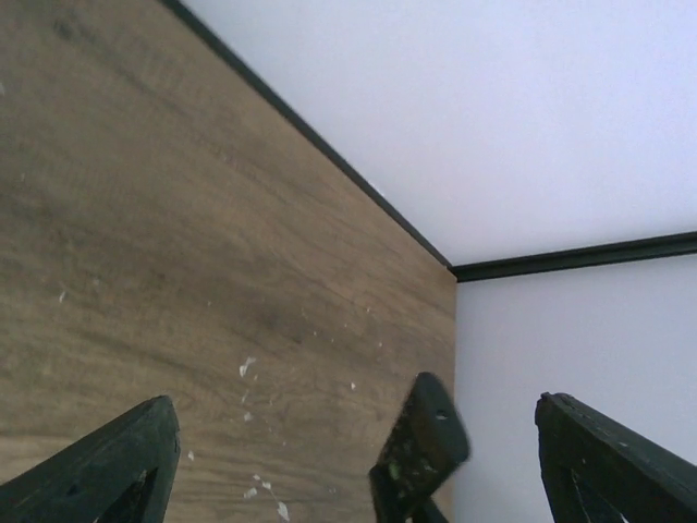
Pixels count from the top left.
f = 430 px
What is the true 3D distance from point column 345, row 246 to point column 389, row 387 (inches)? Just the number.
8
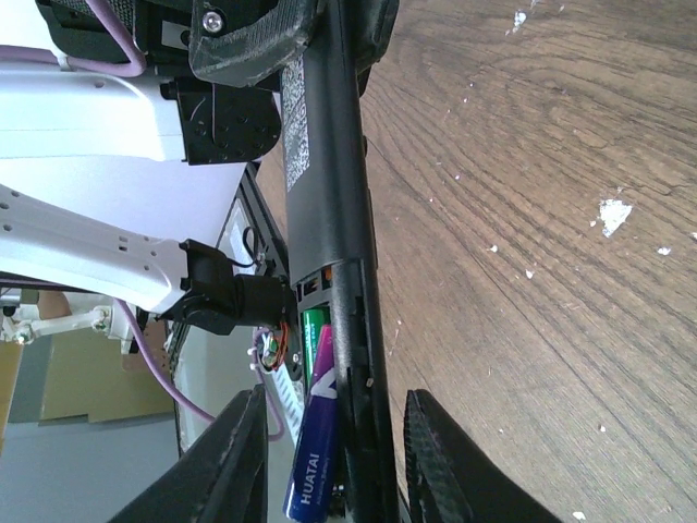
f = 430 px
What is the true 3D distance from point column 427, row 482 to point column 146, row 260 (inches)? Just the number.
16
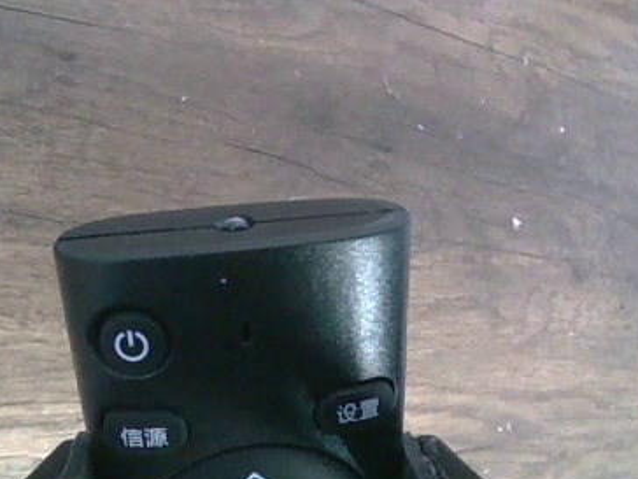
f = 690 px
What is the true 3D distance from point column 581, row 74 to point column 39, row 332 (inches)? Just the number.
16
